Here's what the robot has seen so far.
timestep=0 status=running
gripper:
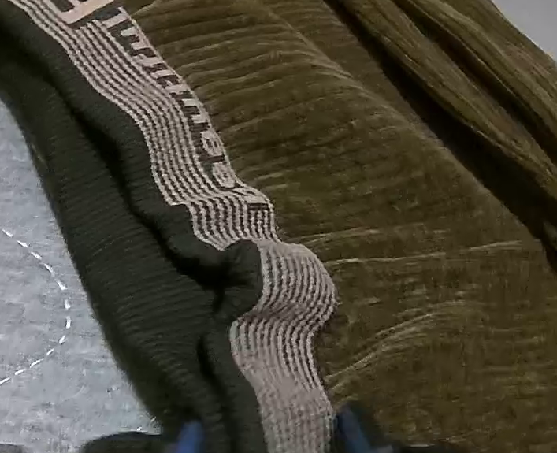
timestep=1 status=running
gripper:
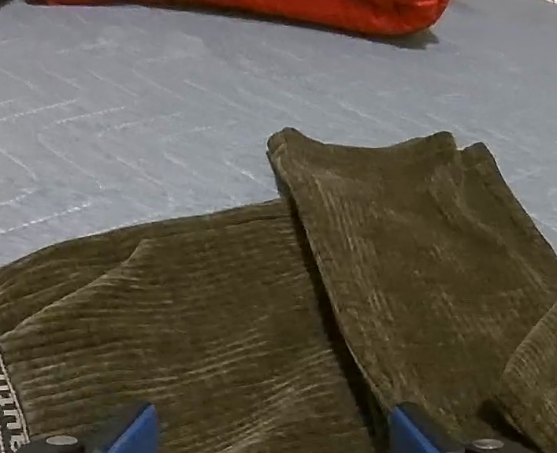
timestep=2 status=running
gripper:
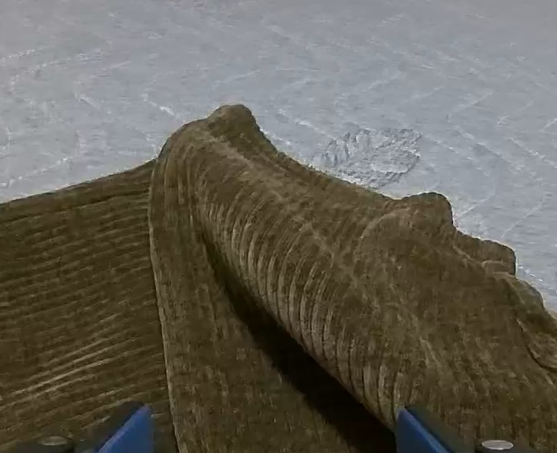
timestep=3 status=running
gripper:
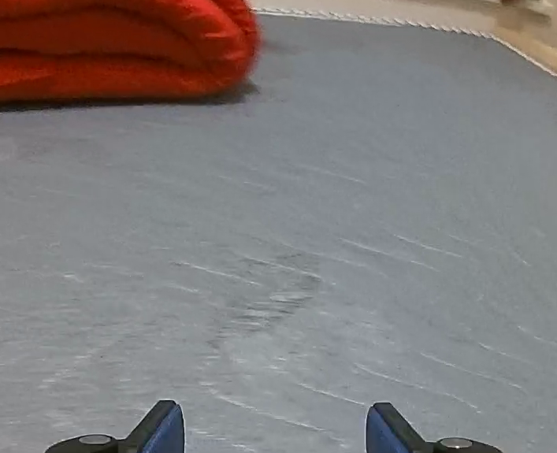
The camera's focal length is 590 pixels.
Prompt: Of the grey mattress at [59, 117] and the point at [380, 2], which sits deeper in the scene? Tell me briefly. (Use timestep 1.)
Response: The point at [380, 2] is further away.

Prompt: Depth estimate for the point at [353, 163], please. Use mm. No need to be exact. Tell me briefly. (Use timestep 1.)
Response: 496 millimetres, roughly.

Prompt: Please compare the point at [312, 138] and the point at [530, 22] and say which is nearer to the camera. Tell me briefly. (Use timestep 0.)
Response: That's the point at [312, 138].

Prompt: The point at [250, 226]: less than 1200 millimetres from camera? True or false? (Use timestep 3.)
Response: True.

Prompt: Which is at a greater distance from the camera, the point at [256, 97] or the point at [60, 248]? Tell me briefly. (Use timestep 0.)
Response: That would be the point at [256, 97].

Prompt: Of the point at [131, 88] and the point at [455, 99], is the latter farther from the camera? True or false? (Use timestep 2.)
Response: True.

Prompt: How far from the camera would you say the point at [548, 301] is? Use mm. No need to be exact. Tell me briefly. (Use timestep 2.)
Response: The depth is 371 millimetres.

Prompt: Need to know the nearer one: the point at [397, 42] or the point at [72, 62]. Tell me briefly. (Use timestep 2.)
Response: The point at [72, 62], by the look of it.

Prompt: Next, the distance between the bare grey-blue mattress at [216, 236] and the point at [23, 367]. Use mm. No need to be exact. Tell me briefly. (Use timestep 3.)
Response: My estimate is 211 millimetres.

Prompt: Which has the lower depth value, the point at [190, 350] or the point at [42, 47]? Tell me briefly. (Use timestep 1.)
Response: The point at [190, 350], I think.

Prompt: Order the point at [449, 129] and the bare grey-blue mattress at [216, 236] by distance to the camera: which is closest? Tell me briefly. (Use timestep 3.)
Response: That's the bare grey-blue mattress at [216, 236].

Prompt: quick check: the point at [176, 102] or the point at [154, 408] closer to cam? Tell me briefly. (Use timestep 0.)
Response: Should be the point at [154, 408].

